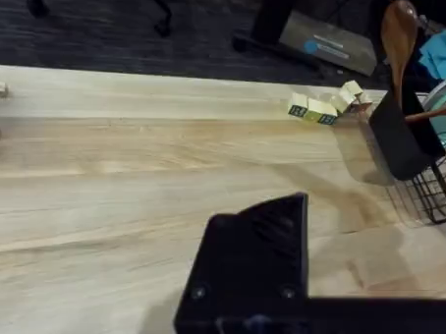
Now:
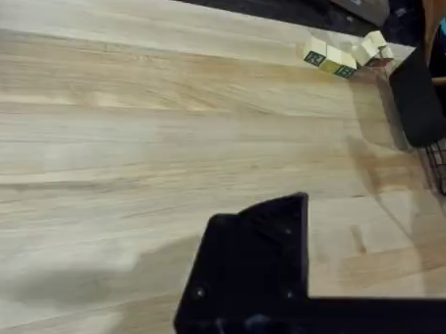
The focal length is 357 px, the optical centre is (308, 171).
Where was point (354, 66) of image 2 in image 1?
[334, 113]
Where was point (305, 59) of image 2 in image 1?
[289, 112]
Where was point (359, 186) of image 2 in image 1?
[350, 222]
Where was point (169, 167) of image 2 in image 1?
[169, 221]
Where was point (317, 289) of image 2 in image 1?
hidden
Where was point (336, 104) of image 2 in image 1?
[322, 149]
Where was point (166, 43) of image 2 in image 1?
[163, 113]
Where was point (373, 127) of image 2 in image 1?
[360, 166]
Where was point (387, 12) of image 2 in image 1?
[375, 62]
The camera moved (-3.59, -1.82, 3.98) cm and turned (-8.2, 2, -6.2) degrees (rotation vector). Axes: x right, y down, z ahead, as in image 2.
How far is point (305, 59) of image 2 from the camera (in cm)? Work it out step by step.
Same point in image 1: (289, 112)
Lens distortion: small
With the camera's turn undone = (289, 112) rotated by (8.2, -2, 6.2) degrees = (285, 55)
Disparity in x = 285 - 305 = -20 px
Pixels from centre = 285 - 308 = -23 px
Depth = (focal length * move right - pixels from centre * move ahead) / disparity = (357 * (-3.59) - (-23) * 3.98) / (-20) = (-1281.63 - (-91.54)) / (-20) = -1190.09 / (-20) = 59.5 cm
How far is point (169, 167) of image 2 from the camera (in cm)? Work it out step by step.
Same point in image 1: (169, 221)
Lens distortion: small
With the camera's turn undone = (169, 221) rotated by (8.2, -2, 6.2) degrees = (154, 154)
Disparity in x = 154 - 169 = -15 px
Pixels from centre = 154 - 308 = -154 px
Depth = (focal length * move right - pixels from centre * move ahead) / disparity = (357 * (-3.59) - (-154) * 3.98) / (-15) = (-1281.63 - (-612.92)) / (-15) = -668.71 / (-15) = 44.6 cm
